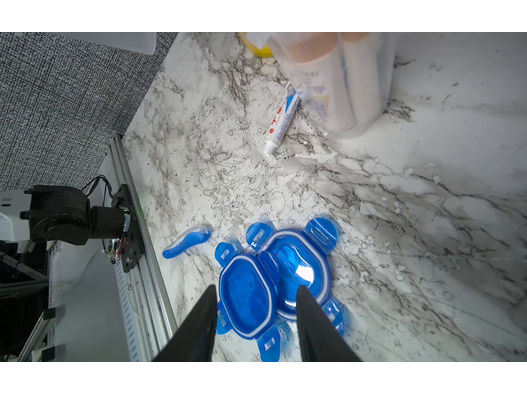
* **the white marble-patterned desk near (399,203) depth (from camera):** 16.4 centimetres
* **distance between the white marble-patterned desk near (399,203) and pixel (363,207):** 2.9 centimetres
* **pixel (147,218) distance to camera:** 38.7 centimetres
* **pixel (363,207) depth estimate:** 17.9 centimetres
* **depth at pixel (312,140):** 22.0 centimetres
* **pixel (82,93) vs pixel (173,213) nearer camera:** pixel (173,213)
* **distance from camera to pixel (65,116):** 50.4 centimetres
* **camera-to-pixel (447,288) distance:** 13.8 centimetres
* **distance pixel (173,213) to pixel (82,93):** 45.2 centimetres
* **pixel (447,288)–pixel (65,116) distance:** 80.6 centimetres
